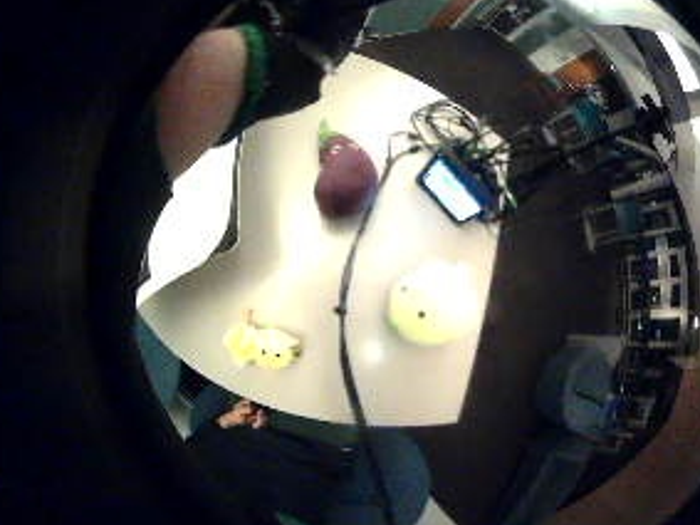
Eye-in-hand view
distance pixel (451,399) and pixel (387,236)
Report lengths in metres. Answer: 0.333 m
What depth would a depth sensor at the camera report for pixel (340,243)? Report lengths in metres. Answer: 0.329 m
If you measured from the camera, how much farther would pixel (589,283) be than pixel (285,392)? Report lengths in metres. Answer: 0.548 m
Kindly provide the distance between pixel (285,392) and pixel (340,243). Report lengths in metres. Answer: 0.260 m
